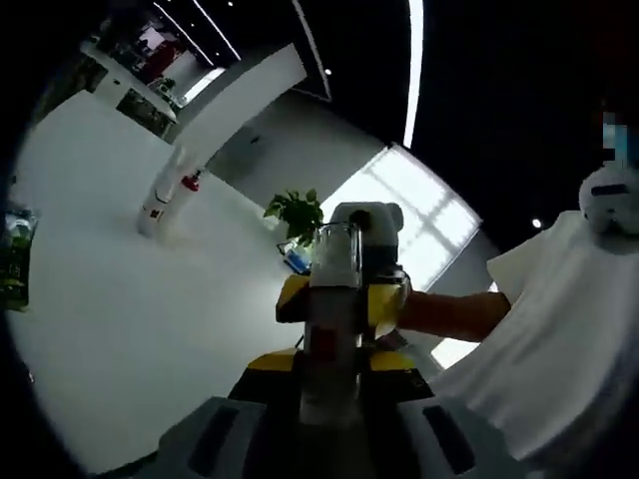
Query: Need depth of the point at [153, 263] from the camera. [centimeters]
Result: I'd say 26.8 centimeters.
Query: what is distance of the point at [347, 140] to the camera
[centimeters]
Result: Close to 283.9 centimeters.
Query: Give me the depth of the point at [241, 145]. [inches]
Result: The camera is 120.9 inches from the point at [241, 145].
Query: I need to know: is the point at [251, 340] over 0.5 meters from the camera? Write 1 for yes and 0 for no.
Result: 0
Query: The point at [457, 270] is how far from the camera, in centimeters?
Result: Somewhere near 242.5 centimeters.
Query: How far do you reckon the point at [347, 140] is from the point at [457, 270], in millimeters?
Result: 2430 millimeters or so.
